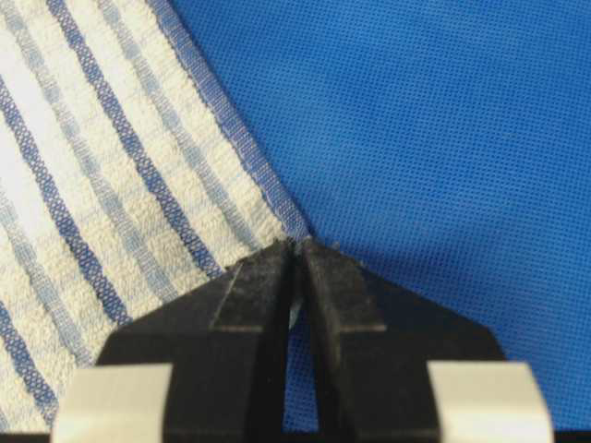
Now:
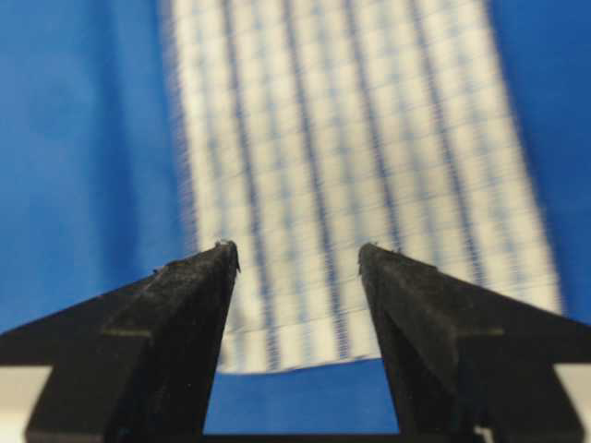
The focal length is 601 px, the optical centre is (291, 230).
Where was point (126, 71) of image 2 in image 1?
out of view
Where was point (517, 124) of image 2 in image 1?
out of view
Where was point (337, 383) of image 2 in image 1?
out of view
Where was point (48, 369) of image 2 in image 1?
on the gripper
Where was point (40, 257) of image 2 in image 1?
out of view
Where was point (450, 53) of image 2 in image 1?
out of view
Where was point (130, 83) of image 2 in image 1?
out of view
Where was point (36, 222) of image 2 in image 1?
out of view
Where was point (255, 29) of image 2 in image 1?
out of view
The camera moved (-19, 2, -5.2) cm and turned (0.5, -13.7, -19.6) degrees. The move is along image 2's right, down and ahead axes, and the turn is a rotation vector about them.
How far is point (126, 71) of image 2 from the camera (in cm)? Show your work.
In image 1: out of view, so can't triangulate
Depth ≈ 26.2 cm
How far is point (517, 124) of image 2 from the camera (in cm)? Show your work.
In image 1: out of view, so can't triangulate
Depth ≈ 23.3 cm
